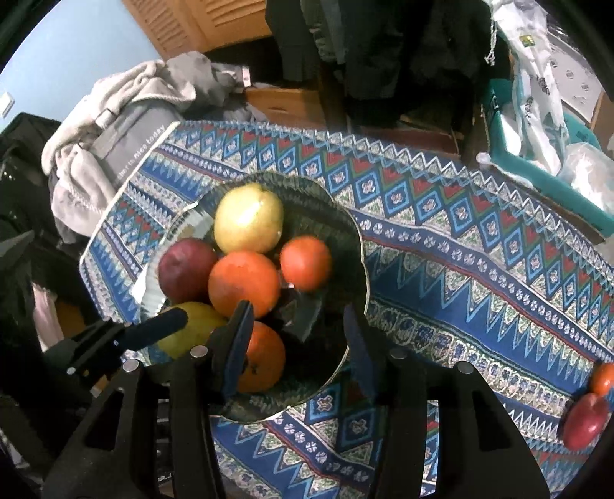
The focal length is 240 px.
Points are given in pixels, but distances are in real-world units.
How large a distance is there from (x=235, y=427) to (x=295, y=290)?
0.15 metres

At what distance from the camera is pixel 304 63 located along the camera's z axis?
40.4 cm

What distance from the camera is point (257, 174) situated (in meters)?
0.25

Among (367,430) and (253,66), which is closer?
(367,430)

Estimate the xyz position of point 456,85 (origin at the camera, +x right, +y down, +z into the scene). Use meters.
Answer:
(0.313, -0.319, 0.301)

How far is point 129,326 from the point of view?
0.431 ft

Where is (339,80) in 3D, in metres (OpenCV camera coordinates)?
(0.097, -0.382, 0.433)

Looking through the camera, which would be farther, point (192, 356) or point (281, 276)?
point (281, 276)

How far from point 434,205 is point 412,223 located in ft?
0.10

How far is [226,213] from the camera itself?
0.705ft

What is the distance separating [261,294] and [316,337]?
61 mm

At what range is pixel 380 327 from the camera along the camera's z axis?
0.18 metres

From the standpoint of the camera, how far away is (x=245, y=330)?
97 mm

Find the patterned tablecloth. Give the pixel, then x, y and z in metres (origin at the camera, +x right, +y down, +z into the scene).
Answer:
(460,268), at (0.140, 0.018, 0.167)

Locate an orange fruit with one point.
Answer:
(604,377)

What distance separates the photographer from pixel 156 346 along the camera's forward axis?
0.20 m

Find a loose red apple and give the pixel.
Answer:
(585, 422)

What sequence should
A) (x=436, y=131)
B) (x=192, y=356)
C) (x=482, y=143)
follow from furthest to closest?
1. (x=436, y=131)
2. (x=482, y=143)
3. (x=192, y=356)

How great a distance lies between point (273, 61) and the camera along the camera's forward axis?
25.93 inches

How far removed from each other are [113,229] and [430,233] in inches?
20.07
